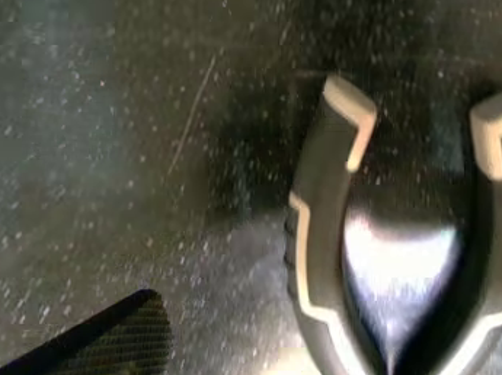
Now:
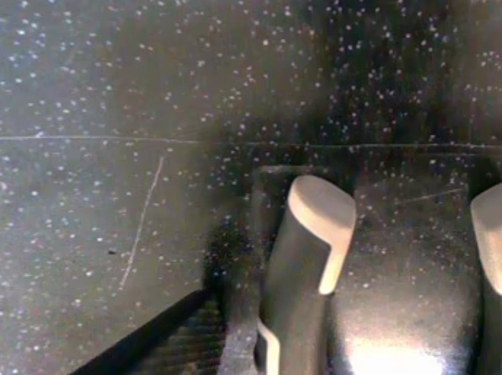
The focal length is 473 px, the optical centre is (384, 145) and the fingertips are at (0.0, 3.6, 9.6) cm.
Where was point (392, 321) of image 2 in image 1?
[399, 214]
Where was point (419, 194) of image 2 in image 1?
[428, 101]
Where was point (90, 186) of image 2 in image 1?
[151, 80]
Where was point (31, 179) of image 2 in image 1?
[100, 71]
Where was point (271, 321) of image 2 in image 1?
[303, 196]
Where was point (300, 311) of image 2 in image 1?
[329, 184]
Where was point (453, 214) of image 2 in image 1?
[454, 121]
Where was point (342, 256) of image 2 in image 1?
[367, 138]
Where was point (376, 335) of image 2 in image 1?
[384, 227]
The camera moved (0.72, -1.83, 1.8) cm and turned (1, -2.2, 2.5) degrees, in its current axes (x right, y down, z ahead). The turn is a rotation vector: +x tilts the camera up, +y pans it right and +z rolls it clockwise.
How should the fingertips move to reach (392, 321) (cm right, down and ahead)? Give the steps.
Match in image 1: (399, 214)
Lens distortion: small
Corrected for the turn = (399, 214) rotated by (-1, 2.2, -2.5) degrees = (420, 221)
Parallax in y = 221 - 321 = -100 px
Pixels from centre = 221 - 145 = 76 px
Depth = (focal length × move down - pixels from centre × move ahead) / parallax = (473 × (-1.83) - 76 × 1.8) / (-100) = (-865.59 - 136.8) / (-100) = -1002.39 / (-100) = 10.0 cm
Right of the camera = (x - centre x) × depth / focal length = (392 - 384) × 10.0 / 473 = 0.2 cm
Down from the camera = (y - centre y) × depth / focal length = (321 - 145) × 10.0 / 473 = 3.7 cm
Offset = (right, down, depth) - fingertips = (0.2, 3.7, 10.0) - (0.0, 3.6, 9.6) = (0.2, 0.1, 0.4) cm
Between the fingers? yes
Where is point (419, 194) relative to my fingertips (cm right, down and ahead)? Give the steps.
Match in image 1: (428, 101)
Lens distortion: small
Corrected for the turn = (428, 101) rotated by (-1, 2.2, -2.5) degrees = (445, 107)
Parallax in y = 107 - 194 = -87 px
Pixels from centre = 107 - 145 = -38 px
Depth = (focal length × move down - pixels from centre × move ahead) / parallax = (473 × (-1.83) - (-38) × 1.8) / (-87) = (-865.59 - (-68.4)) / (-87) = -797.19 / (-87) = 9.2 cm
Right of the camera = (x - centre x) × depth / focal length = (419 - 384) × 9.2 / 473 = 0.7 cm
Down from the camera = (y - centre y) × depth / focal length = (194 - 145) × 9.2 / 473 = 1.0 cm
Offset = (right, down, depth) - fingertips = (0.7, 1.0, 9.2) - (0.0, 3.6, 9.6) = (0.7, -2.6, -0.4) cm
Between the fingers? no
